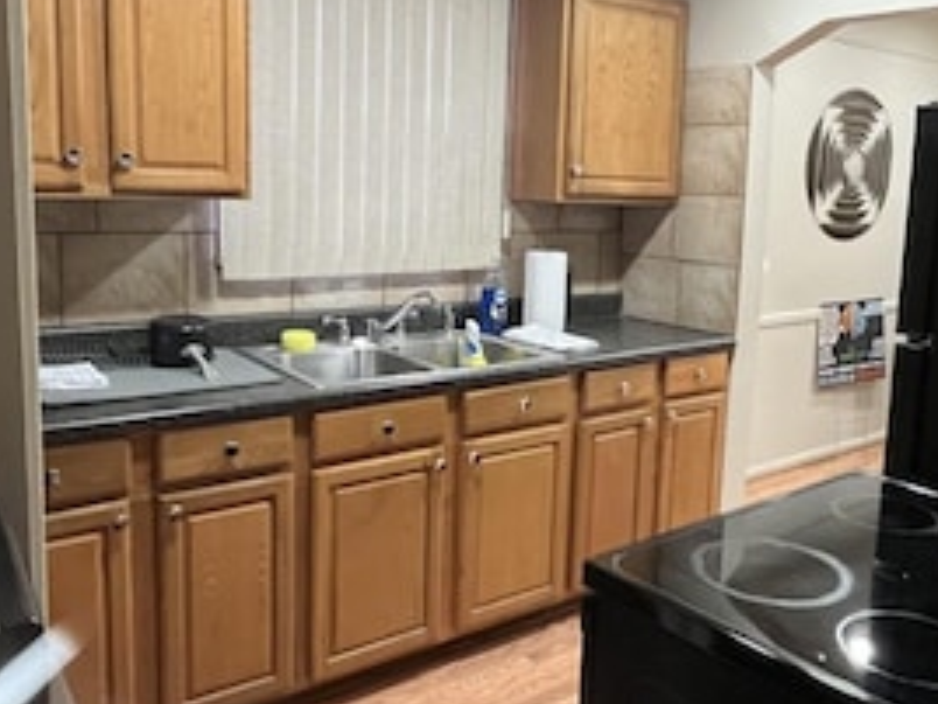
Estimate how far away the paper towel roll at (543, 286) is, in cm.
337.9
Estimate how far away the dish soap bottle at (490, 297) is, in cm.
329.1
